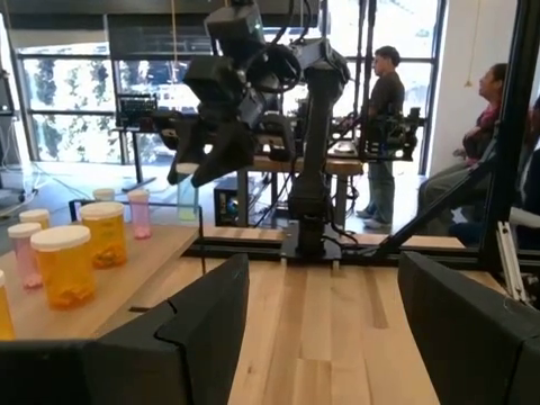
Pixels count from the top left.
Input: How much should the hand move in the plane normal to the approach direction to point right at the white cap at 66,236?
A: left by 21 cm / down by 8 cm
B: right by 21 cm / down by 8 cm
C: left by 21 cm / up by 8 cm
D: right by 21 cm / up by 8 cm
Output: A: left by 21 cm / down by 8 cm
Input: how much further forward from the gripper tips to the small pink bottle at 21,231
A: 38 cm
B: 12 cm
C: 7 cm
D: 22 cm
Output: D: 22 cm
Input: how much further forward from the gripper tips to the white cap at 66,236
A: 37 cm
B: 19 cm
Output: B: 19 cm
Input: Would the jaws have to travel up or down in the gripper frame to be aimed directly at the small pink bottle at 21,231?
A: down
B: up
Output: A: down
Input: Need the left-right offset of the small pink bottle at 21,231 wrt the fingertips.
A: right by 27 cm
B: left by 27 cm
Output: B: left by 27 cm
